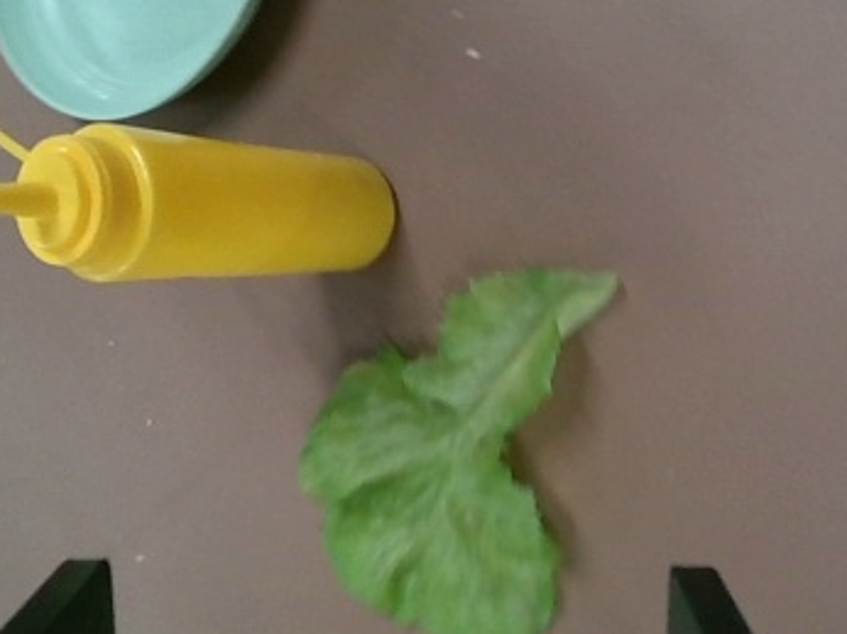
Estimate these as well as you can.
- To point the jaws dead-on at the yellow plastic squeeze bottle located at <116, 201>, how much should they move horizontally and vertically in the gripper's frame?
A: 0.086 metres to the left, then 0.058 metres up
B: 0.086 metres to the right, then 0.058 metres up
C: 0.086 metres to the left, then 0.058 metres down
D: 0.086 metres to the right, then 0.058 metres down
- A: 0.086 metres to the left, then 0.058 metres up
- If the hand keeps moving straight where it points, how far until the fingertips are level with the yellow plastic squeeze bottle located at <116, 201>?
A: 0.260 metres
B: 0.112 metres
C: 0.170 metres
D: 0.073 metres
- B: 0.112 metres
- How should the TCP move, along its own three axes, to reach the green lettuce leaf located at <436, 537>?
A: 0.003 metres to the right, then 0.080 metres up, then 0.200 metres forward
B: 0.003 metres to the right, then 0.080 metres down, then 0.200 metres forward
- B: 0.003 metres to the right, then 0.080 metres down, then 0.200 metres forward
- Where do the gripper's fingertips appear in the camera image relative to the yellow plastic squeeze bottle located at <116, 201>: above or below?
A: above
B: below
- B: below
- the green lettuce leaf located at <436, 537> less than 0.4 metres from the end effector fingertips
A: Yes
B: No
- A: Yes
